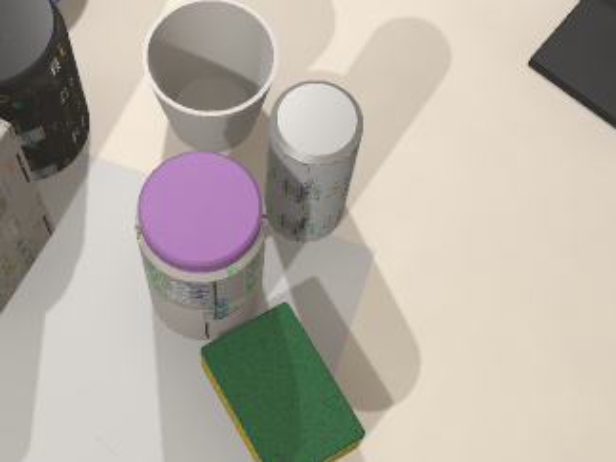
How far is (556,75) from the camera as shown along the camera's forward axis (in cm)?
79.3

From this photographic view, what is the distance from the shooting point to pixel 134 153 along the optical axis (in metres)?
0.77

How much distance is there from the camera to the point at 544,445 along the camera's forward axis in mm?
715

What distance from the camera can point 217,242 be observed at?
59.4 cm

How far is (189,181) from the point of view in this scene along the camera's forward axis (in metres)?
0.60

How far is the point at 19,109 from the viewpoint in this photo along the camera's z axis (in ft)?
2.15
